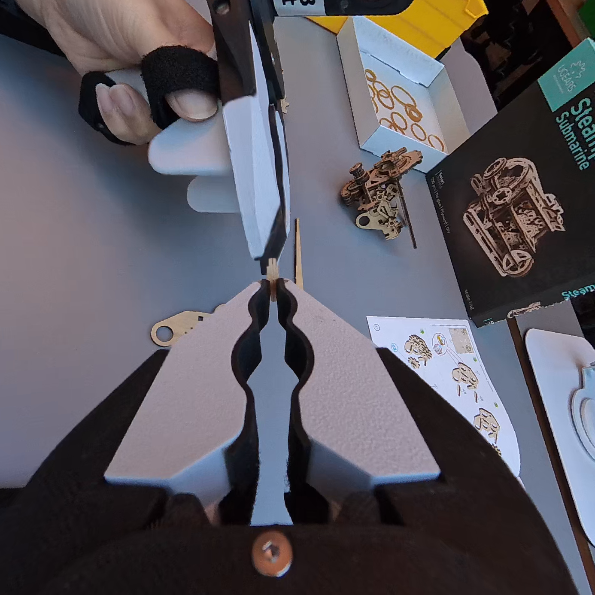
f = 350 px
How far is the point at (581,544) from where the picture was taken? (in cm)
33.5 centimetres

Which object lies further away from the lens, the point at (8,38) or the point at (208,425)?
the point at (8,38)

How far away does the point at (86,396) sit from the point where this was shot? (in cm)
17.6 centimetres

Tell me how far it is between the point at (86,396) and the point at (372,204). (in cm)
25.8 centimetres

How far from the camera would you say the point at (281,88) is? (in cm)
20.8 centimetres

